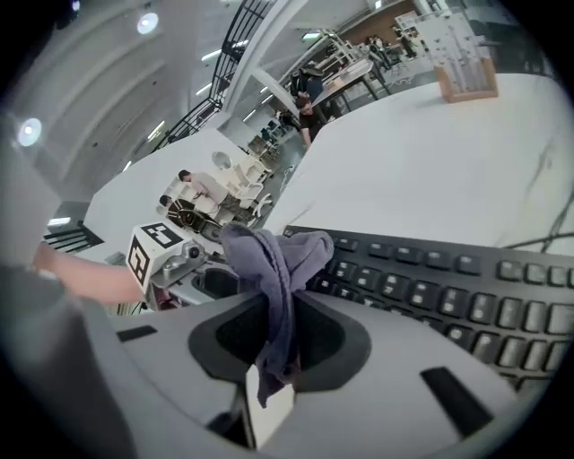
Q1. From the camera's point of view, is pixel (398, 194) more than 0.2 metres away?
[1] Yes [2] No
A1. [2] No

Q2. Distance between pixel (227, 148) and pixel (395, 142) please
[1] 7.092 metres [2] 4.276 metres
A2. [2] 4.276 metres

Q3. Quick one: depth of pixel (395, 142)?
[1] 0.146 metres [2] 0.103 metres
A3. [1] 0.146 metres

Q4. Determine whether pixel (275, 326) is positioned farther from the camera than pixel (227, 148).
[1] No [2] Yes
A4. [1] No

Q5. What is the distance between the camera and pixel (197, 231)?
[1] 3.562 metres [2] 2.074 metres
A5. [2] 2.074 metres

